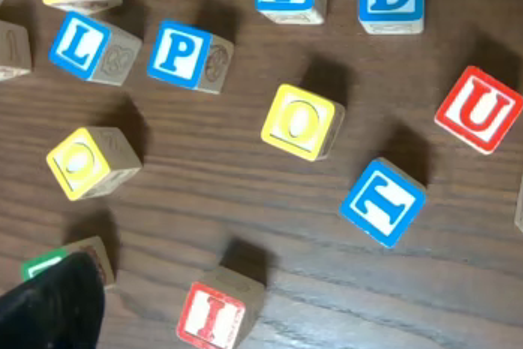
If the yellow cube at pixel (303, 122) were picked up and set down at the blue-framed cube at pixel (384, 204), it would have traveled across the image to the right.
Sliding the yellow cube at pixel (303, 122) over to the blue-framed cube at pixel (384, 204) would move it in the image in this vertical direction: down.
